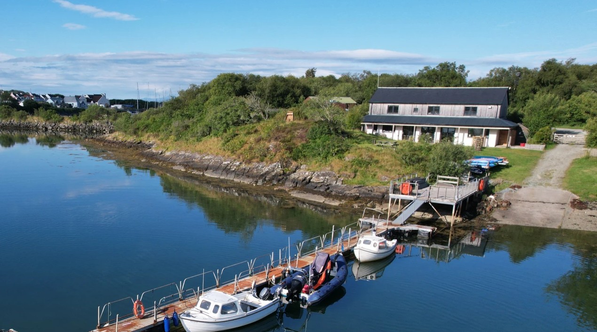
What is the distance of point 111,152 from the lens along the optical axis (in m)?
74.7

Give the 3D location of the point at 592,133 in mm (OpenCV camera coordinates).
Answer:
(34317, -3764, 48156)

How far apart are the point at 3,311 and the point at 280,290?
42.6ft

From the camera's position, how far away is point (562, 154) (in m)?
49.2

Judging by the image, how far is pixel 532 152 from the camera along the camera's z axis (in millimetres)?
51094

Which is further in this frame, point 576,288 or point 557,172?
point 557,172

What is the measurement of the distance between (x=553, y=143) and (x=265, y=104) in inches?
1800

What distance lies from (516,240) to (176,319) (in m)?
25.7

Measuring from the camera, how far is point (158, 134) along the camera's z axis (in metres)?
76.6

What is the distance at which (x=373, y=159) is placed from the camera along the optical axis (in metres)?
45.7

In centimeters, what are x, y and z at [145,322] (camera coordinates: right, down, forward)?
(-647, 661, 1736)

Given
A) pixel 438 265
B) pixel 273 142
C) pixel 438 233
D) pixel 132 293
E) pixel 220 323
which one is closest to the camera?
pixel 220 323

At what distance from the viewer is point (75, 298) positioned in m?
20.8

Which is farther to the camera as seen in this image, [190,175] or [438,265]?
[190,175]

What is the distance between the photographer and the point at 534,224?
111 feet

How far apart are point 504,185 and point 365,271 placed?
21320mm

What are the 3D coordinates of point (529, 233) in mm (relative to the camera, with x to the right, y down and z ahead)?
(18263, 5332, 32562)

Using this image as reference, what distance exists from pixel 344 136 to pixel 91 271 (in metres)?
35.9

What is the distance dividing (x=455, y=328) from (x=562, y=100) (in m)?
70.5

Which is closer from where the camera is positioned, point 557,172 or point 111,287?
point 111,287

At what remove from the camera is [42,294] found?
21094 mm

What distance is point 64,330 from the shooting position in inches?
703

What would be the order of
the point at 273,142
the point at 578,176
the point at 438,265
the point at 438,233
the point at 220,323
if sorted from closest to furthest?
the point at 220,323 < the point at 438,265 < the point at 438,233 < the point at 578,176 < the point at 273,142
